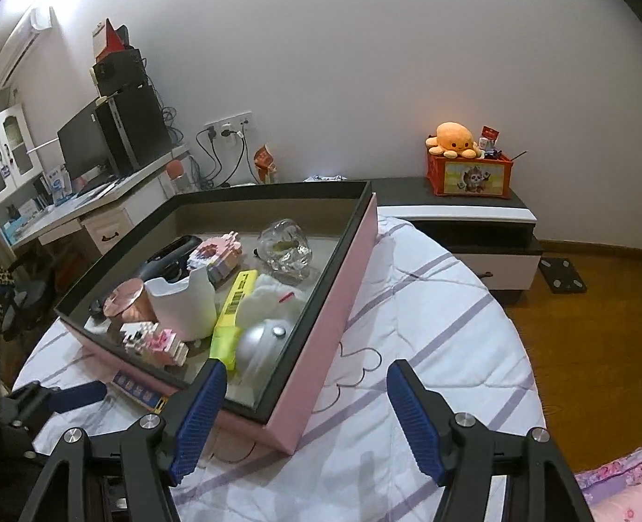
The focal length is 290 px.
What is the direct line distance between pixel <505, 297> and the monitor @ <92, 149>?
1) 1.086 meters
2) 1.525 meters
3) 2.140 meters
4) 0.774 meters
3
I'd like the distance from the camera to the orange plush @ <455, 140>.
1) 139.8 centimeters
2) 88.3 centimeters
2
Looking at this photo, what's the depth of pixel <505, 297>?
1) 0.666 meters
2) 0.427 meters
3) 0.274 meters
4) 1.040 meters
4
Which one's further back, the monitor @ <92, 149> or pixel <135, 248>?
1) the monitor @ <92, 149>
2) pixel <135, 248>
1
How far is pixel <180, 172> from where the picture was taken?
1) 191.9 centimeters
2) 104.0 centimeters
2
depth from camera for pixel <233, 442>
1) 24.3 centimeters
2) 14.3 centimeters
2
